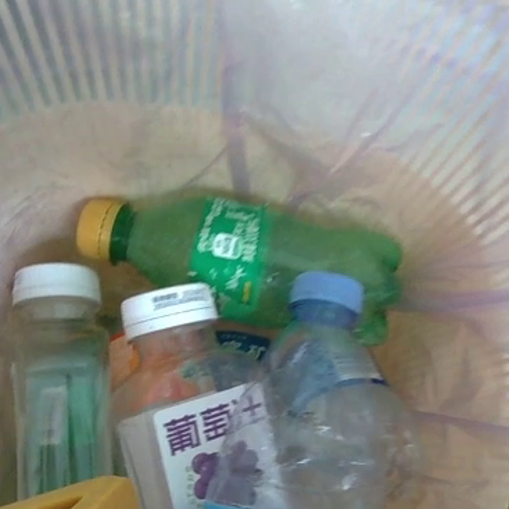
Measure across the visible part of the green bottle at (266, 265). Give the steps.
True size ≈ 16.4 cm
Edges: (77, 226), (400, 294)
Size in pixels = √((400 − 77)² + (294 − 226)²) = 330 px
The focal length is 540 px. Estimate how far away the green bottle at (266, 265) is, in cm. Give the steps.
Depth = focal length × true size / size in pixels = 540 × 16.4 / 330 = 26.8 cm
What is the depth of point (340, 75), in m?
0.192
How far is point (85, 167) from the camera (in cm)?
24.1
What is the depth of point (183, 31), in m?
0.176
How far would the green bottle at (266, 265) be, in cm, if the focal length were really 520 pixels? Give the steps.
Depth = focal length × true size / size in pixels = 520 × 16.4 / 330 = 25.8 cm
